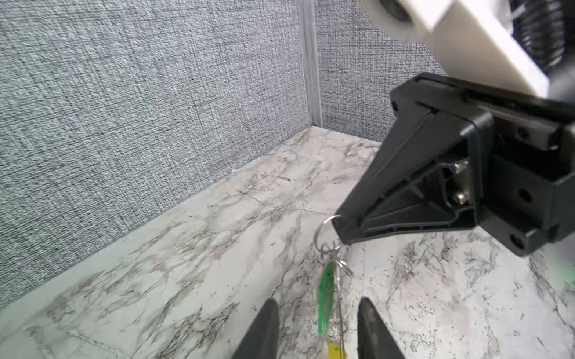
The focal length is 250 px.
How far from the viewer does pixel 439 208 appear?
138 mm

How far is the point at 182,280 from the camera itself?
0.445 metres

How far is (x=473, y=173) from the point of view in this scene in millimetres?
112

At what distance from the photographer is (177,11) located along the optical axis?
55.4 cm

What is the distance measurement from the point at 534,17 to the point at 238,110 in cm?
69.1

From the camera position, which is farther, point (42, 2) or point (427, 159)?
point (42, 2)

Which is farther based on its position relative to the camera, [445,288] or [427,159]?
[445,288]

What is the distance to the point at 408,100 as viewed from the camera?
5.68 inches

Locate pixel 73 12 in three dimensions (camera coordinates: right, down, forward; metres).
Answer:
(-0.357, -0.265, 0.455)

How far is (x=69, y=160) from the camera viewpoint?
512 mm

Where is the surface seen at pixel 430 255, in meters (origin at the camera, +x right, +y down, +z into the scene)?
(0.240, 0.118, 0.389)

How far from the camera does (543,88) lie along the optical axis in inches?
3.67

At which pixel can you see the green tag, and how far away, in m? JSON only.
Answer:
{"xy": [326, 299], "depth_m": 0.151}

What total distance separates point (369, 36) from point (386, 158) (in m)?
0.681

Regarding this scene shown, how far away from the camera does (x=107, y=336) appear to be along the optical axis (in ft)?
1.286

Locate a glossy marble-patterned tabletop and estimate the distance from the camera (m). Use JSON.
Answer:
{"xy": [181, 269], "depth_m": 0.465}

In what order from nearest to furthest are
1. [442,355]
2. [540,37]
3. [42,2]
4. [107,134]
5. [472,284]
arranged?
[540,37], [442,355], [472,284], [42,2], [107,134]

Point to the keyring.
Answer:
[318, 237]

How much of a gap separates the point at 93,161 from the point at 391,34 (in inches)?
23.87

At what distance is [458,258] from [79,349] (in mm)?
573
